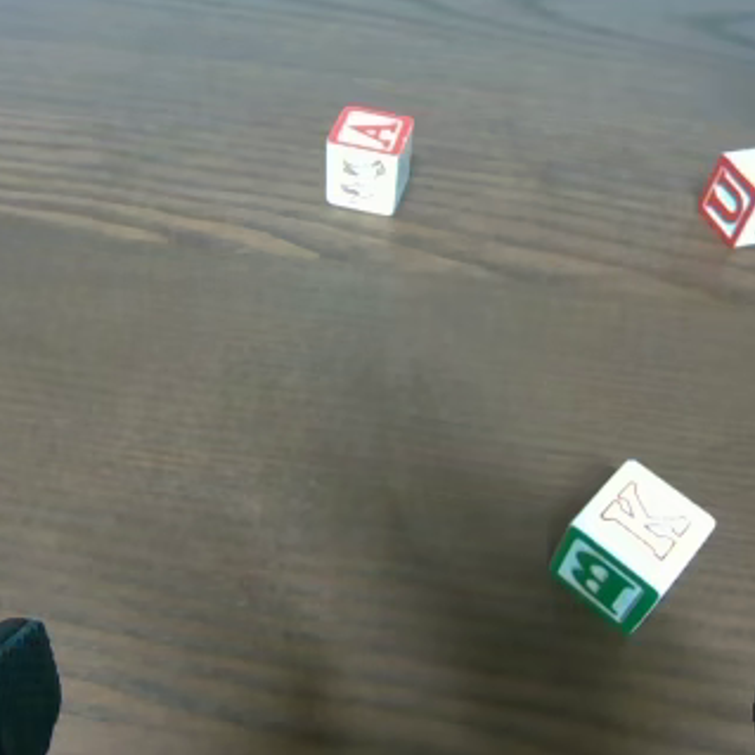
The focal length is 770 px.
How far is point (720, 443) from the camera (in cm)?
26.5
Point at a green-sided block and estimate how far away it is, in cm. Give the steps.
Position in the image: (633, 545)
Endpoints: (585, 599), (672, 487)
Apparent size = sqrt((672 - 585)^2 + (599 - 487)^2) = 142 px
True size ≈ 4.0 cm
Distance from the camera = focal length * true size / apparent size = 770 * 4.0 / 142 = 21.7 cm
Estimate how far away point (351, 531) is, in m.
0.233
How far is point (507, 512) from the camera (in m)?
0.242
